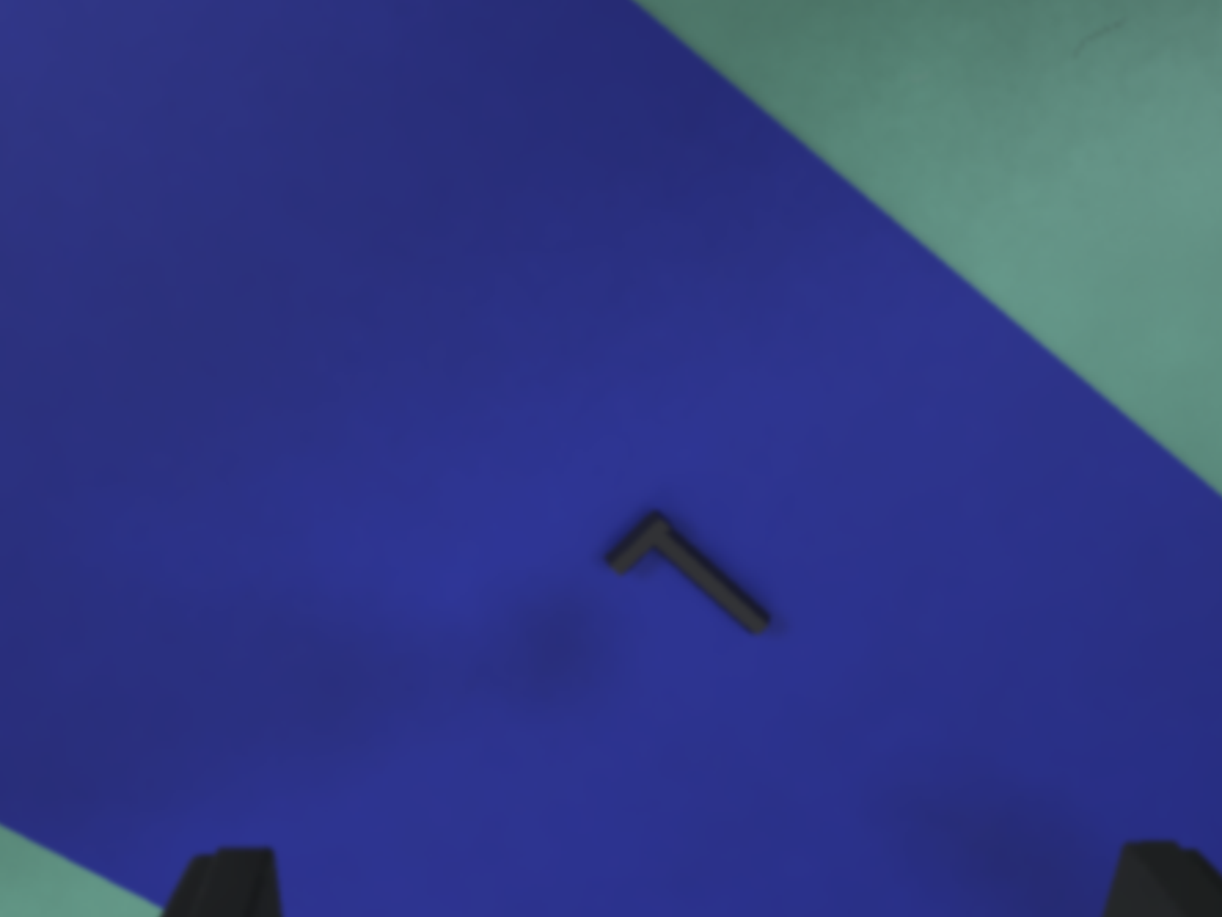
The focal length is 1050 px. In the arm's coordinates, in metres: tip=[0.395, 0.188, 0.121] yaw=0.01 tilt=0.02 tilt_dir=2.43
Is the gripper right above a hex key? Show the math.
Hex key: at (689, 565)
Spot straight below the gripper: (632, 555)
Gap right in the picture ≈ 0.012 m
Gap up in the picture ≈ -0.002 m
Picture right, in the arm's axes = (cos(yaw), sin(yaw)) = (cos(0.01), sin(0.01)) = (1.000, 0.010)
Picture up, in the arm's axes = (-sin(yaw), cos(yaw)) = (-0.010, 1.000)
Move = gap right × picture right + gap up × picture up = 0.012 × (1.000, 0.010) + (-0.002) × (-0.010, 1.000) = (0.012, -0.002) m
New position = tip + move = (0.395, 0.188) + (0.012, -0.002) = (0.407, 0.186) m
Length of the move = √(0.012² + (-0.002)²) = 0.012 m
Lined up (within 0.02 m)? 0.012 < 0.02, so yes
